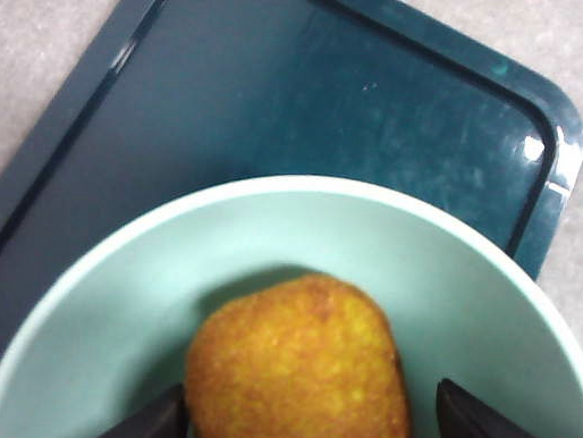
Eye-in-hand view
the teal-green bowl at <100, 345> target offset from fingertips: Left by 50 mm, up by 14 mm and back by 0 mm
